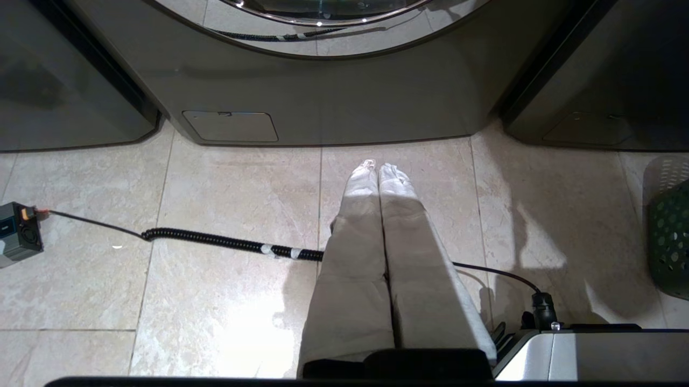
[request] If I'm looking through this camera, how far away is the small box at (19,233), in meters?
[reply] 0.670
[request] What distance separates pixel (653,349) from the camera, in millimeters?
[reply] 417
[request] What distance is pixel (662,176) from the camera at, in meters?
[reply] 0.745
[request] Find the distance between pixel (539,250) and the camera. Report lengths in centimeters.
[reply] 69.7
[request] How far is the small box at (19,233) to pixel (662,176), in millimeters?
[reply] 1305
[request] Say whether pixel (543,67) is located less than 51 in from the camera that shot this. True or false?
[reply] True
